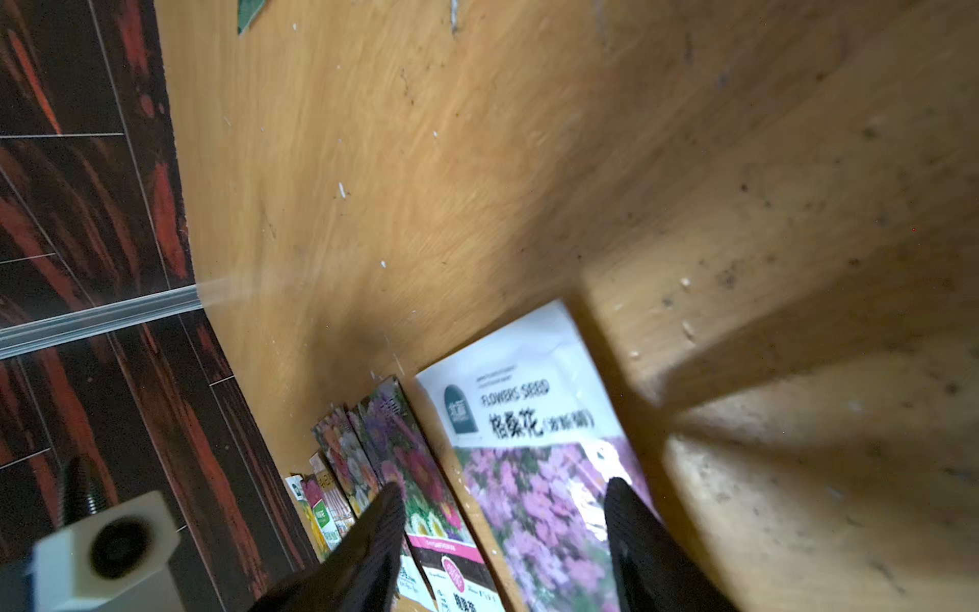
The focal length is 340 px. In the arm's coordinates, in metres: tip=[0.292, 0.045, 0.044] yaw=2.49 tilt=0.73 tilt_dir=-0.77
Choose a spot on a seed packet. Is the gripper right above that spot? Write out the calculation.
Seed packet: at (518, 396)
Spot straight below the gripper: (567, 425)
Error right in the image ~ -0.021 m
Error up in the image ~ 0.001 m
Image right, in the arm's axes = (cos(yaw), sin(yaw)) = (cos(2.49), sin(2.49)) = (-0.795, 0.606)
Image up, in the arm's axes = (-sin(yaw), cos(yaw)) = (-0.606, -0.795)
Move = error right * image right + error up * image up = -0.021 * (-0.795, 0.606) + 0.001 * (-0.606, -0.795) = (0.016, -0.014) m
Target = tip + move = (0.292, 0.045) + (0.016, -0.014) = (0.308, 0.031) m
Distance to move = sqrt(0.016**2 + (-0.014)**2) = 0.021 m
Lined up (within 0.02 m)? 0.021 >= 0.02, so no
